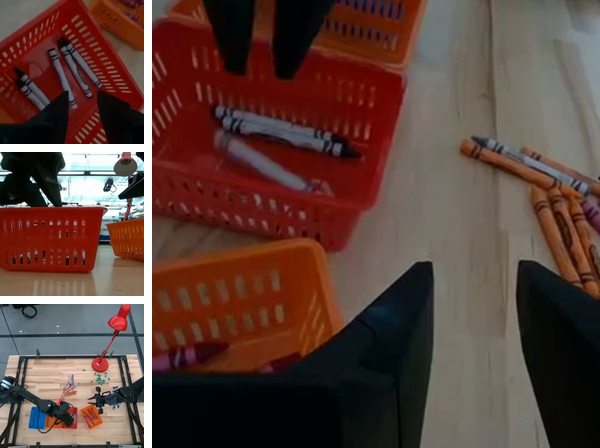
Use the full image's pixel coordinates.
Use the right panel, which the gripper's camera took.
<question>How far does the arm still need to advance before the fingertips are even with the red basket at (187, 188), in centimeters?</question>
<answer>11.0</answer>
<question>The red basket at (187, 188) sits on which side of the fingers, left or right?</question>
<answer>left</answer>
